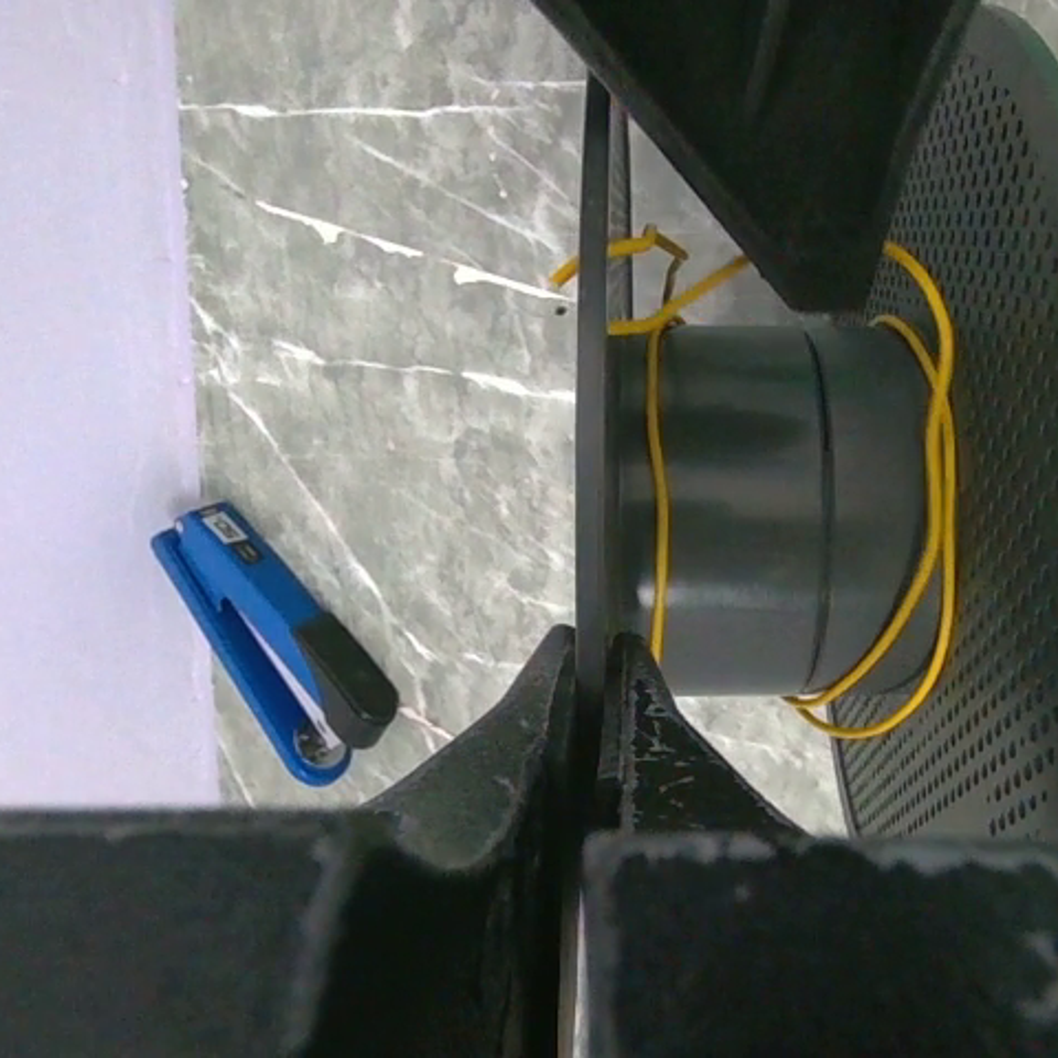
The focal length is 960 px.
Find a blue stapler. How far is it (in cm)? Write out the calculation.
Pixel: (318, 693)
Opposite edges: (185, 514), (355, 747)
Apparent size = sqrt((355 - 185)**2 + (747 - 514)**2) = 288 px
Actual size ~ 14.3 cm
Distance from the camera = focal length * actual size / apparent size = 960 * 14.3 / 288 = 47.7 cm
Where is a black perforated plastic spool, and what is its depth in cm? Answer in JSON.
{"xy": [992, 765], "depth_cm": 15.2}
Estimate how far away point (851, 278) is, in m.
0.14
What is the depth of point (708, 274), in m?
0.31
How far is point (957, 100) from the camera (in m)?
0.17
